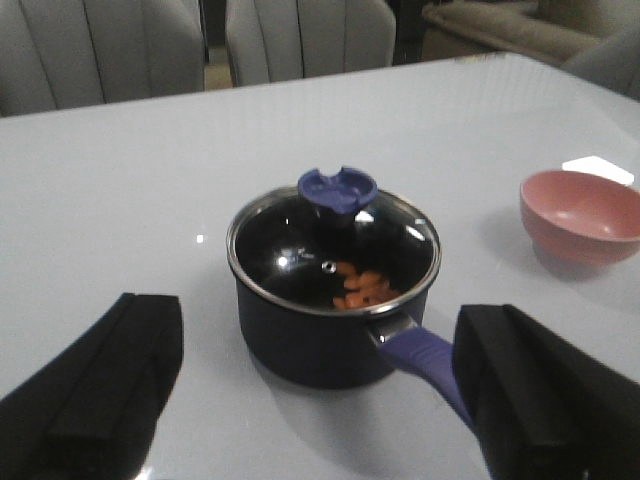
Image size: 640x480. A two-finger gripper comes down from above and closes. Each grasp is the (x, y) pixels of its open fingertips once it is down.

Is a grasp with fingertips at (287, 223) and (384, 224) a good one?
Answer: Yes

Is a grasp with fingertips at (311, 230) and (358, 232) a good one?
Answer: No

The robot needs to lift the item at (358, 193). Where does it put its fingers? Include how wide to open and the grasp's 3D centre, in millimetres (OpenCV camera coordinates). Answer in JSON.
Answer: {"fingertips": [[282, 225], [388, 230]], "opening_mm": 82, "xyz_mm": [11, 8, 376]}

